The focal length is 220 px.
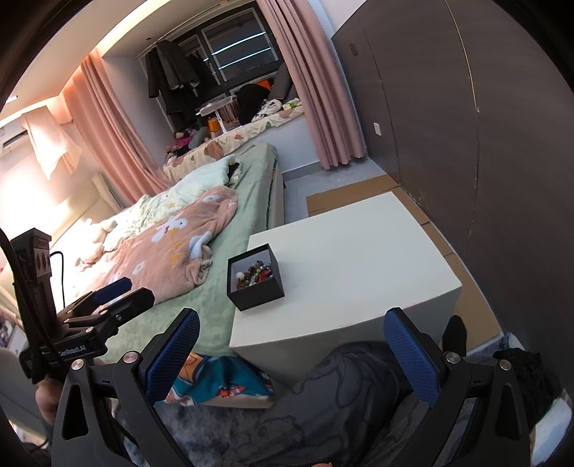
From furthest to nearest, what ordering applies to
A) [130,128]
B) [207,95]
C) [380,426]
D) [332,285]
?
[207,95]
[130,128]
[332,285]
[380,426]

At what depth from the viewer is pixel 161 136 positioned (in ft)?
6.801

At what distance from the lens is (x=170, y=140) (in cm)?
223.4

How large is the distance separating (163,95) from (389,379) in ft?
8.720

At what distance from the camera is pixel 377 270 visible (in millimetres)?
401

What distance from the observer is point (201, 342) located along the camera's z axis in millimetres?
414

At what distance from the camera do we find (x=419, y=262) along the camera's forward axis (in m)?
0.369

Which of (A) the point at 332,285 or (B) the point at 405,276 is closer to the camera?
(B) the point at 405,276

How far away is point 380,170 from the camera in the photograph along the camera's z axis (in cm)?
162.1

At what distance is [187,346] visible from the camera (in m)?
0.097

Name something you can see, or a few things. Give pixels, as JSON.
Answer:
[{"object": "jewelry", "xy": [255, 275]}]

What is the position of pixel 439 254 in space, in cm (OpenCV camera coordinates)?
(28.8, 1.4, 35.7)

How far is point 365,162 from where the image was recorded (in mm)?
1818

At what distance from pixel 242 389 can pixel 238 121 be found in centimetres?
237.2

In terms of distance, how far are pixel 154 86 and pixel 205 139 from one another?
36.39 inches

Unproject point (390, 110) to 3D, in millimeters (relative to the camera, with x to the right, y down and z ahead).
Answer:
(575, -781, 992)

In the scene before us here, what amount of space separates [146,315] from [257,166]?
1.022 metres

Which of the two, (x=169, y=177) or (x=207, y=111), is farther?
(x=169, y=177)
